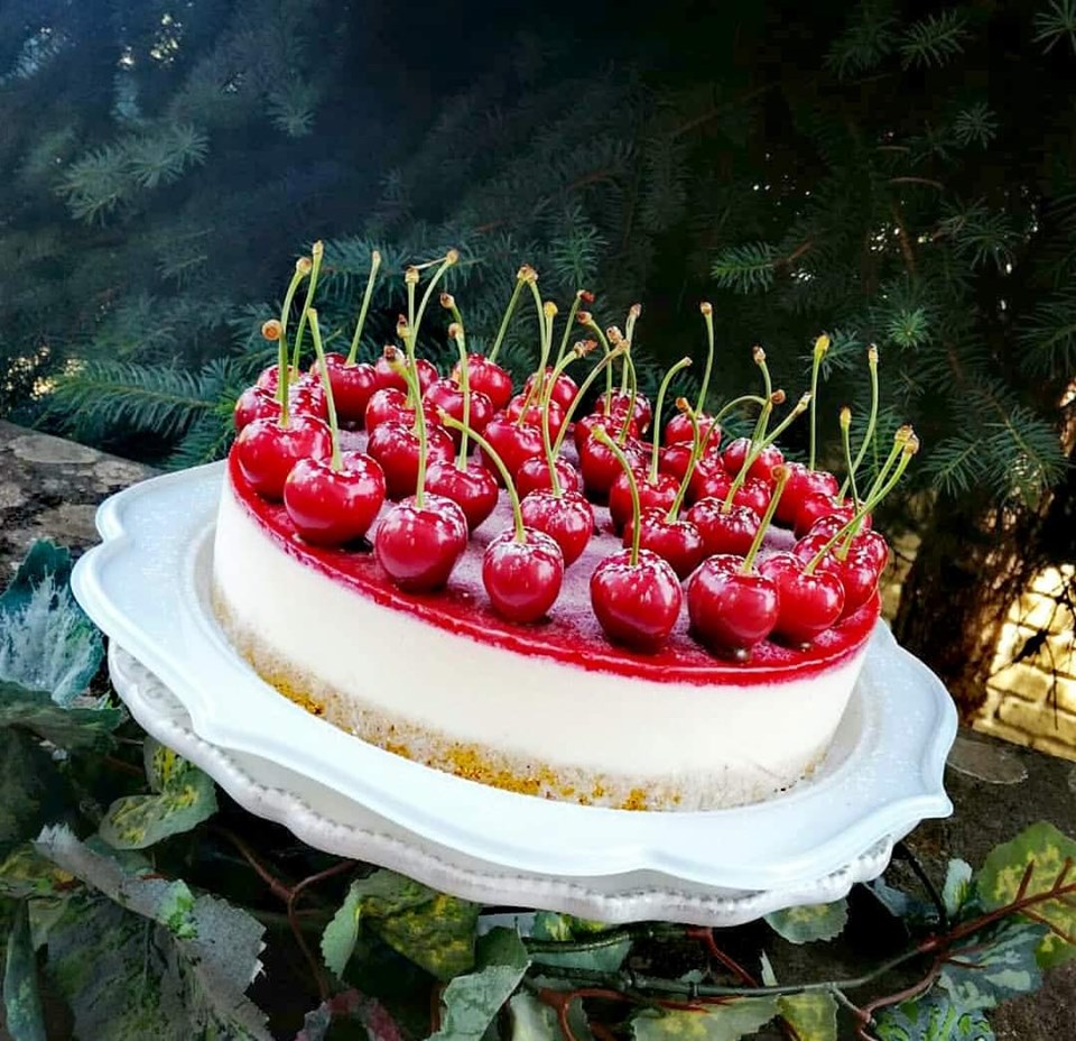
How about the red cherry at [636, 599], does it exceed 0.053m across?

Nope.

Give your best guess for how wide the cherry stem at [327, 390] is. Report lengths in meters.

0.002m.

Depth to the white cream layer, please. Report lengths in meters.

0.506m.

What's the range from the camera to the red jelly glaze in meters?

0.522m.

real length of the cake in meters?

0.189m.

